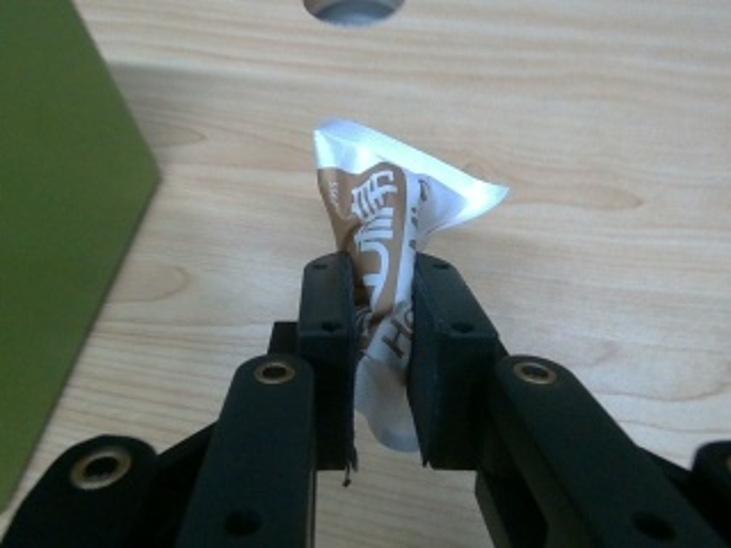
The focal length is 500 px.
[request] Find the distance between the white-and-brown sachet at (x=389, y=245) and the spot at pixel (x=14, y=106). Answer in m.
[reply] 0.093 m
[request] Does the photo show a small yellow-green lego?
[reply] no
